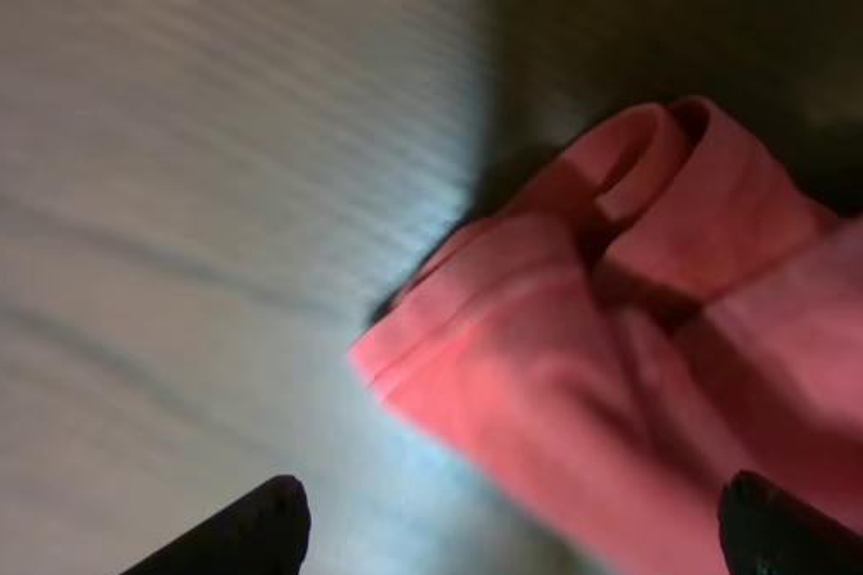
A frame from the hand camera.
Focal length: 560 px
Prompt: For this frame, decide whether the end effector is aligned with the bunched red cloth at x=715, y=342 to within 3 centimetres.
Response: no

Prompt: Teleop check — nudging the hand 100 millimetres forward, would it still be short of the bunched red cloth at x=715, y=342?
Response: no

